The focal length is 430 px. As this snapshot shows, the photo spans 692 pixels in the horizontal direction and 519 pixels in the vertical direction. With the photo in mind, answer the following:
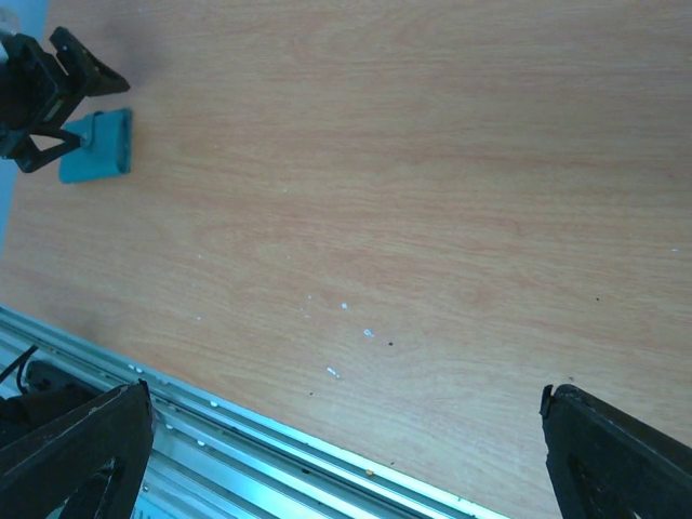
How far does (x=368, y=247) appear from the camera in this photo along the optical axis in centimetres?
34.4

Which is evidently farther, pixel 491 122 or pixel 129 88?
pixel 129 88

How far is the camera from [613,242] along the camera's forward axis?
0.884 ft

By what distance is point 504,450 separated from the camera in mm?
287

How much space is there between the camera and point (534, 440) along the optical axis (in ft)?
0.92

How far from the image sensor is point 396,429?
0.32m

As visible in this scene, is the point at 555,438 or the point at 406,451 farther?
the point at 406,451

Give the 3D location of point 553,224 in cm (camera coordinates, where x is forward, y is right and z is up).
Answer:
(28.6, 14.2, 2.2)

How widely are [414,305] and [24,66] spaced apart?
1.316ft

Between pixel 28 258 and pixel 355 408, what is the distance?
48.9 cm

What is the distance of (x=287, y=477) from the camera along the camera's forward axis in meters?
0.36

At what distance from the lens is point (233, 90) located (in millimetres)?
421

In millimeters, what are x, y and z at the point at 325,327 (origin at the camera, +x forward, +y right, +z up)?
(354, -14, -59)

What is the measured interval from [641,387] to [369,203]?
0.22 meters

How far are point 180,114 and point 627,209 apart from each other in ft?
1.37

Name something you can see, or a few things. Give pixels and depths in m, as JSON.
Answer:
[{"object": "holder", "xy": [98, 146], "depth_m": 0.482}, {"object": "aluminium rail", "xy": [217, 434], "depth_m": 0.397}]

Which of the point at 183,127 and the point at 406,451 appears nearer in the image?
the point at 406,451

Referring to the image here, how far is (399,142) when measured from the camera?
0.34 meters
